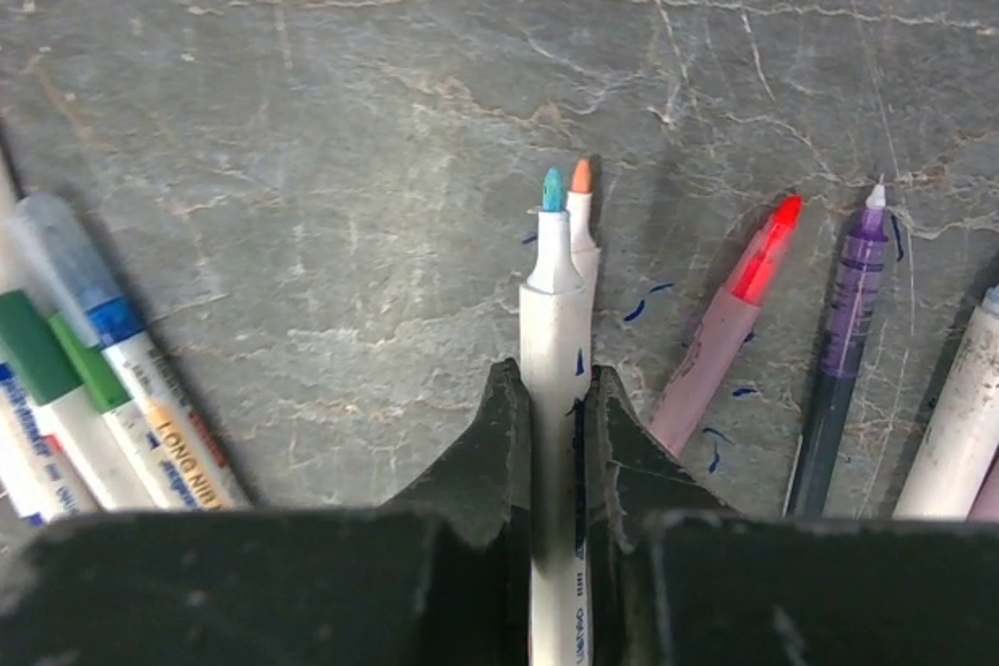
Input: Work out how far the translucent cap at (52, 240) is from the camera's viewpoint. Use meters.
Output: 0.182
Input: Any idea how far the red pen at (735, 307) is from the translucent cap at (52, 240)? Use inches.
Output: 6.9
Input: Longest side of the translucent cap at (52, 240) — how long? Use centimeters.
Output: 3.3
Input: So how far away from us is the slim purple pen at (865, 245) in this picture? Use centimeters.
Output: 15.5
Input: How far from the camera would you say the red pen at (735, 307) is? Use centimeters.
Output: 16.3
